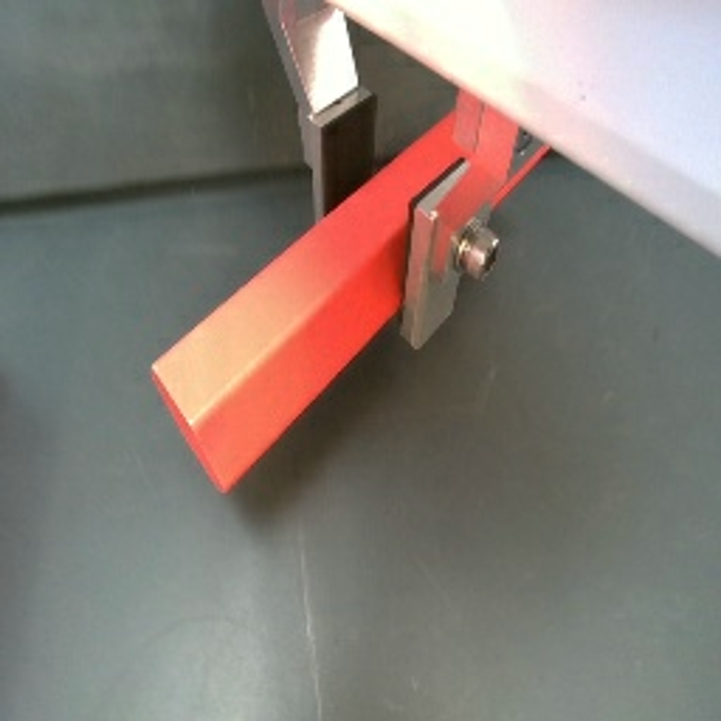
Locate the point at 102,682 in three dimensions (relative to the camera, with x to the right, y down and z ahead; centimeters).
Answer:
(-6.9, 6.6, 12.1)

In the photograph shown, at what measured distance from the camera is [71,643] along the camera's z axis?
12.4 centimetres

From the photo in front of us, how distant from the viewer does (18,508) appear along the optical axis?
14.0cm

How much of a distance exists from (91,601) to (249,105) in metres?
0.155

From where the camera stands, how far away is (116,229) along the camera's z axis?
19.2cm

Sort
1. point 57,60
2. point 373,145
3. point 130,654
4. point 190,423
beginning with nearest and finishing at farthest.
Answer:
1. point 190,423
2. point 130,654
3. point 373,145
4. point 57,60

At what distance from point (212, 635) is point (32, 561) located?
0.195ft

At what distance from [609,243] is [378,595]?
15.7 centimetres

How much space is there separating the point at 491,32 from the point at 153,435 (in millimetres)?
136

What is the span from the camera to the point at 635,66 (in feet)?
0.191

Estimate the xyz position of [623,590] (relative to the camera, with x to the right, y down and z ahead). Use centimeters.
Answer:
(8.4, 5.3, 13.5)

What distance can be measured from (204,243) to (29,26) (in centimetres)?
9.2

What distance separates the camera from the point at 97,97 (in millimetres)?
185

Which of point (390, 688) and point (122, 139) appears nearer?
point (390, 688)

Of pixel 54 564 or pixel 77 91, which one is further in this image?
pixel 77 91

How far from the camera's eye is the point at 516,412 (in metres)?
0.160

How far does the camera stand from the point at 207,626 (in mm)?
128

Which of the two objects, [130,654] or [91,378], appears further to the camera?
[91,378]

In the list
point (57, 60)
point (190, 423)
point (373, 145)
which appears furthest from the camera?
point (57, 60)

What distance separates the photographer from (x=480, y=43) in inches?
2.89

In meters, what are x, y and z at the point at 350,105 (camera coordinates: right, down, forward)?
(0.000, -0.061, 0.137)

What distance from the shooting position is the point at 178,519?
140 mm

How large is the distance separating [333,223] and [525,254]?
10.1 cm
